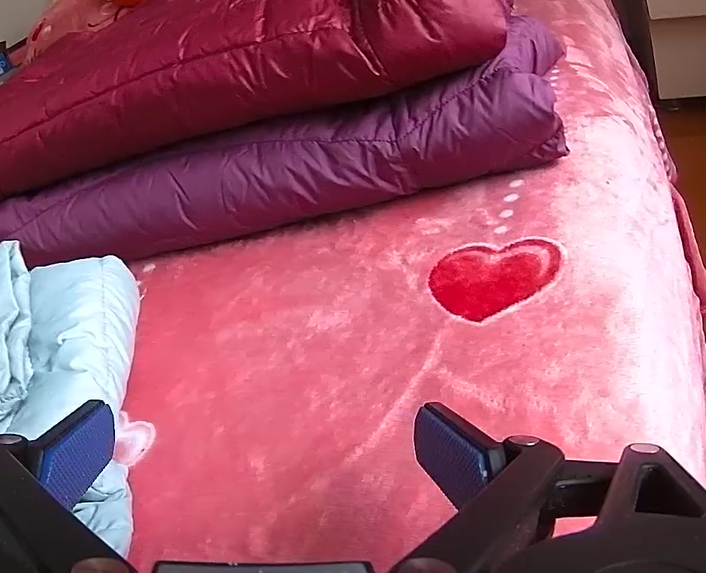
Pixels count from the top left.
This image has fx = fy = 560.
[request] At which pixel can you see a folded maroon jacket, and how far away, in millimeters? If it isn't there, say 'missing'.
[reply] 222,55, 289 millimetres
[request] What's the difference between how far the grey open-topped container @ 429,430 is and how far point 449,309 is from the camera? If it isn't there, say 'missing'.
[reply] missing
